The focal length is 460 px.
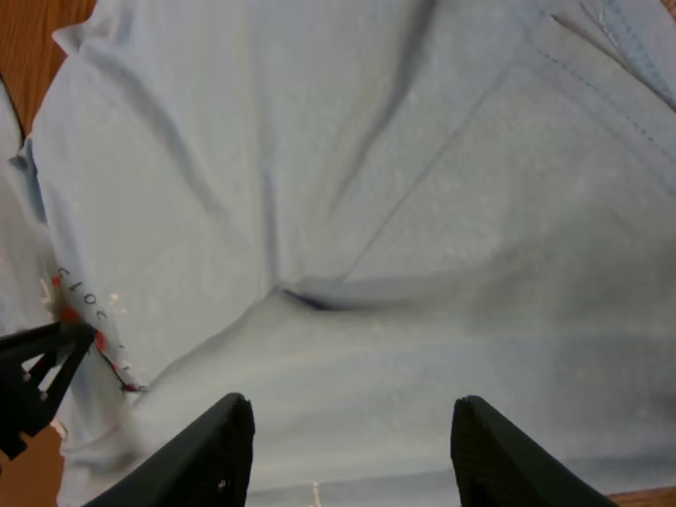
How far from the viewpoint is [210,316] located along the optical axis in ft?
1.012

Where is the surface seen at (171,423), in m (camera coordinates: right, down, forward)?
(-0.143, 0.146, 0.395)

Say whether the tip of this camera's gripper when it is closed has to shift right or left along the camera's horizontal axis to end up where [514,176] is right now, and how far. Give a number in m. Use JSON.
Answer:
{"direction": "right", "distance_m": 0.063}

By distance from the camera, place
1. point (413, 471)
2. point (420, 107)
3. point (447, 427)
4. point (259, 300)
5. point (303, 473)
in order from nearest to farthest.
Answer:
point (420, 107)
point (447, 427)
point (413, 471)
point (259, 300)
point (303, 473)

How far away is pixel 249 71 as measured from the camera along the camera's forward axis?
22.2 centimetres

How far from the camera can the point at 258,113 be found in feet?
0.748

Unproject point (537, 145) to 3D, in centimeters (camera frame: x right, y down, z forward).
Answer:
(7.1, -3.8, 15.9)

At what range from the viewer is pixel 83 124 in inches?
12.62

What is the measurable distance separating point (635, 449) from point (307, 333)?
0.162m

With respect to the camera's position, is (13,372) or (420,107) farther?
(13,372)

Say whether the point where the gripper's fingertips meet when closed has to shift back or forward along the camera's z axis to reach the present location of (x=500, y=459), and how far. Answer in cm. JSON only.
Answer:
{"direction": "back", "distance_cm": 2.8}

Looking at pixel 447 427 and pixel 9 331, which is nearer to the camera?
pixel 447 427

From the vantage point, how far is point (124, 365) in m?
0.412

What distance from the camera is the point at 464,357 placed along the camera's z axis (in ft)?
0.673

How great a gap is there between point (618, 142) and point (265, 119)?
6.07 inches

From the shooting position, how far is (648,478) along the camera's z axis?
174 mm

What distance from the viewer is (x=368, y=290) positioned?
0.737ft

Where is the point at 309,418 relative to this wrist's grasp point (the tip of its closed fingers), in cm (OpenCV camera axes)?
(-2.0, 6.8, 18.9)

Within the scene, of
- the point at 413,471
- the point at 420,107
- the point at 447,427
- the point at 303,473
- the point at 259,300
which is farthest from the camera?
the point at 303,473

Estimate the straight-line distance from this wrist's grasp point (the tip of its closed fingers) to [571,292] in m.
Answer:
0.115

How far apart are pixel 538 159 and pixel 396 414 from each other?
5.87 inches

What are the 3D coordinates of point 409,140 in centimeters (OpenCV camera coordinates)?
(2.9, -4.7, 18.7)

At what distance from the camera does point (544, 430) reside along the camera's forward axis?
7.63 inches

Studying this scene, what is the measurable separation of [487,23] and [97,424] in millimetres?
534

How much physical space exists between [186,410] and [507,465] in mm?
353

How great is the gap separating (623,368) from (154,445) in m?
0.409
